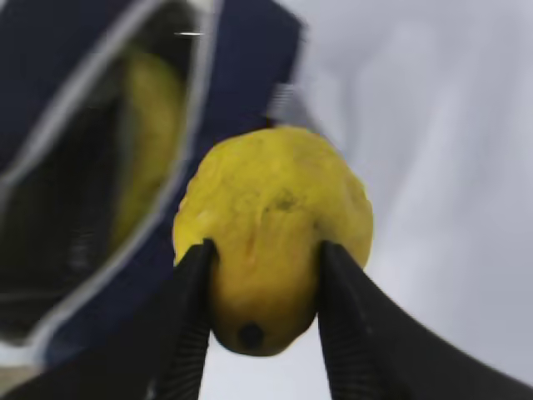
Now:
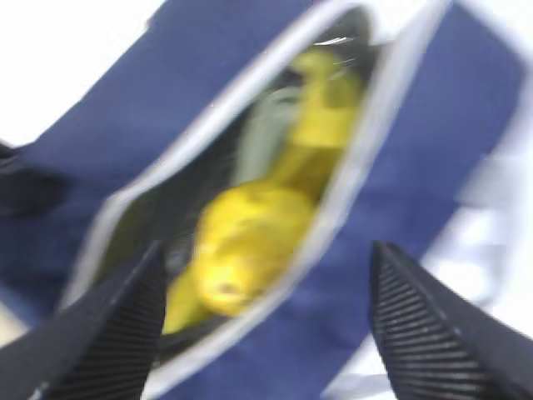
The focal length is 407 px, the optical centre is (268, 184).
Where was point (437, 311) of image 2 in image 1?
on the gripper
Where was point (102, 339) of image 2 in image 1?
on the gripper
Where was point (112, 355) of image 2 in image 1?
on the gripper
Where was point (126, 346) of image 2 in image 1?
on the gripper
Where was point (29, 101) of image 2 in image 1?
out of view
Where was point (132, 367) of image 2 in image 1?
on the gripper
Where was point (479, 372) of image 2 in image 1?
on the gripper
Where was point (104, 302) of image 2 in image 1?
on the gripper
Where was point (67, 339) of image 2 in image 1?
on the gripper
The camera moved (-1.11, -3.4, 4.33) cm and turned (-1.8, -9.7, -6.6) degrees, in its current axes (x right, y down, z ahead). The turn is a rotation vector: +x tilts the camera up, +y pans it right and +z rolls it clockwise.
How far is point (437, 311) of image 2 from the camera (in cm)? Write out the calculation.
Same point in image 1: it moves with the camera, so can't triangulate
Estimated depth ~ 8.2 cm
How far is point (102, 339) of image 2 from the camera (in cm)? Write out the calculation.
Same point in image 1: it moves with the camera, so can't triangulate
Estimated depth ~ 7.8 cm
